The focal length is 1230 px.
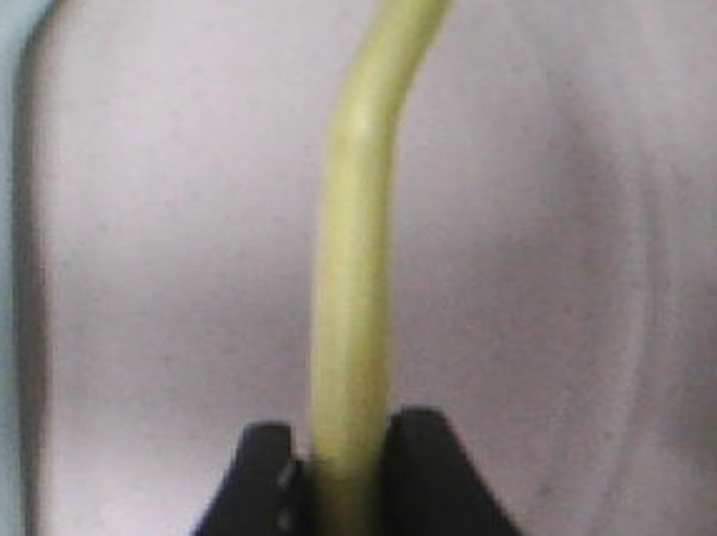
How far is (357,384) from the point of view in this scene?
10.4 cm

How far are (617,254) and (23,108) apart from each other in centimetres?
8.2

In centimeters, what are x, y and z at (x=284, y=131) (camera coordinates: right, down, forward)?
(-1.0, -1.9, 16.7)

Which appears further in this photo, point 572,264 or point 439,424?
point 572,264

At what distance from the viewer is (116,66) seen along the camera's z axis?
0.166m

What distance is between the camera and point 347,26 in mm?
166

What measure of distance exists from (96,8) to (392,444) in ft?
0.279

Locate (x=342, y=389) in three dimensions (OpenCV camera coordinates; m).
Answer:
(-0.001, 0.010, 0.103)

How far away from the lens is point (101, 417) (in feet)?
0.557

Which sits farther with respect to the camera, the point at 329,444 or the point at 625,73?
the point at 625,73

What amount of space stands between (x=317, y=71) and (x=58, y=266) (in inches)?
1.74

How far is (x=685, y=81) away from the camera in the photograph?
0.154 meters

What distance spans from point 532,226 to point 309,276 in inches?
1.24

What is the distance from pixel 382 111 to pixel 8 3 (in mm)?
72

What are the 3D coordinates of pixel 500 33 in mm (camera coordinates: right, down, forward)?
(19, -32, 167)

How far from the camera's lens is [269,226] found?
6.62 inches

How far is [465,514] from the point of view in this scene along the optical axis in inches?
3.74

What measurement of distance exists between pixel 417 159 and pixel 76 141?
0.152 ft

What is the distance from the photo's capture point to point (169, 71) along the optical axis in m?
0.167

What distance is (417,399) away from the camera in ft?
0.560

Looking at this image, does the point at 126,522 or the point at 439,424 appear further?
the point at 126,522
